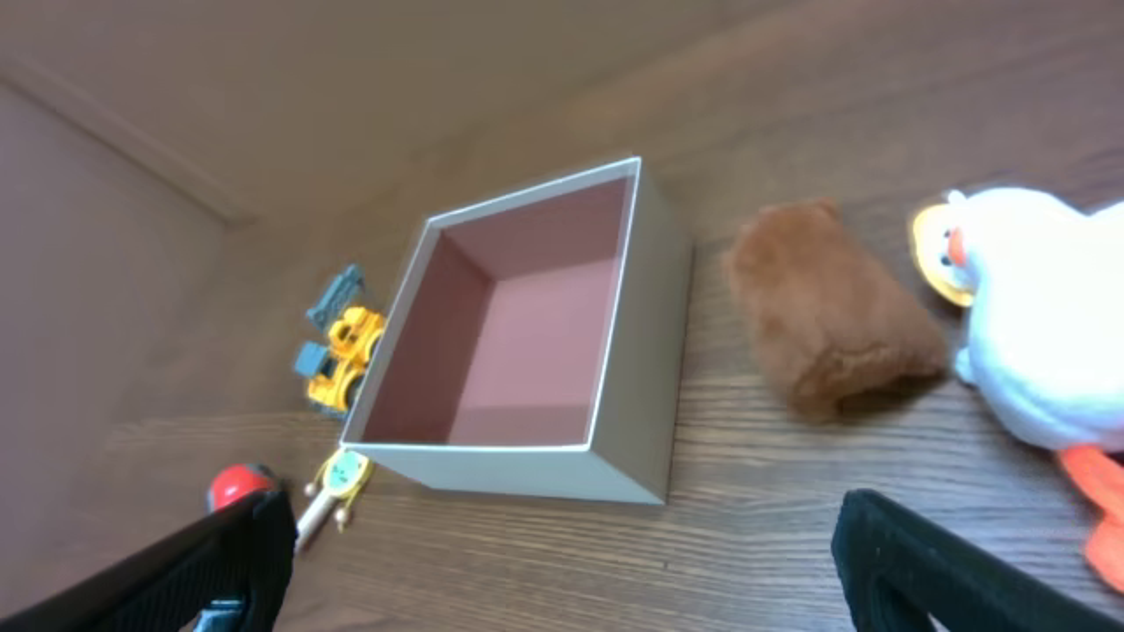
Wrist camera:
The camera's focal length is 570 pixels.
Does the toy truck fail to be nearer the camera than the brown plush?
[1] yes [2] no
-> 1
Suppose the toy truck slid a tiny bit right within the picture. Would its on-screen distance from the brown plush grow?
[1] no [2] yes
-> 1
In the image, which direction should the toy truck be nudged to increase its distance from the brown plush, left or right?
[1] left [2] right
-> 1
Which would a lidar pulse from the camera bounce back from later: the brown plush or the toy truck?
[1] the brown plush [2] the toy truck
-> 2
